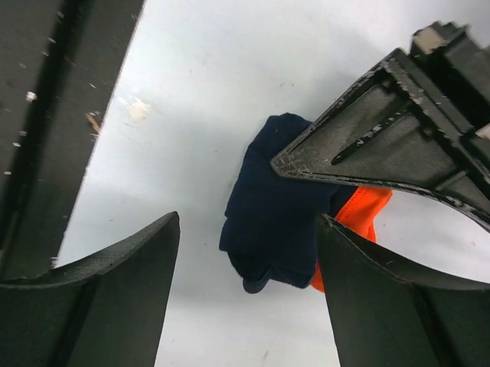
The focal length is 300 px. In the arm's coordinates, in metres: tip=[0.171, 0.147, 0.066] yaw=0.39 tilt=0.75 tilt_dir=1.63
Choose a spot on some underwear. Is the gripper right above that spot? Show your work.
Underwear: at (276, 214)
Where the gripper would land: (223, 192)
Error right in the image ≈ 0.025 m
Error up in the image ≈ -0.009 m
Image right, in the arm's axes = (cos(yaw), sin(yaw)) = (cos(0.39), sin(0.39)) = (0.925, 0.380)
Image up, in the arm's axes = (-sin(yaw), cos(yaw)) = (-0.380, 0.925)
Move = error right · image right + error up · image up = 0.025 · (0.925, 0.380) + (-0.009) · (-0.380, 0.925) = (0.027, 0.001) m
New position = tip + move = (0.171, 0.147) + (0.027, 0.001) = (0.198, 0.148) m
Distance to move = √(0.027² + 0.001²) = 0.027 m
Lined up (within 0.02 m)? 0.027 ≥ 0.02, so no
